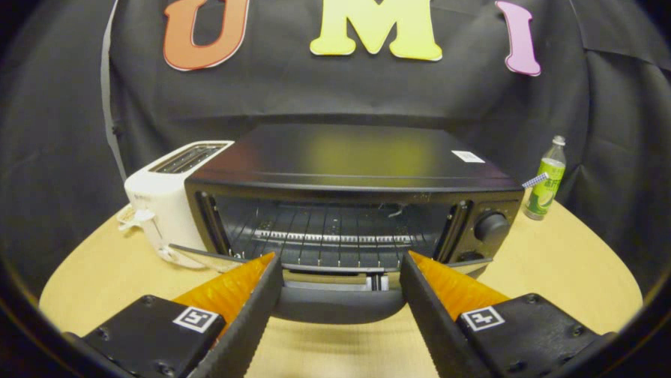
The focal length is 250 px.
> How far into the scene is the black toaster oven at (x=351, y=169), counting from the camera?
~221 millimeters
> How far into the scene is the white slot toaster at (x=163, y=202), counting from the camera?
~243 millimeters
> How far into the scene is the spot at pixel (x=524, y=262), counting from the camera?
~312 millimeters
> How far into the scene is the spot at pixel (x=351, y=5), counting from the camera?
~463 millimeters
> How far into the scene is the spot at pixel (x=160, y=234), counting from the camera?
~267 millimeters
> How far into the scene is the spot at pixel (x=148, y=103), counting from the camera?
~522 millimeters
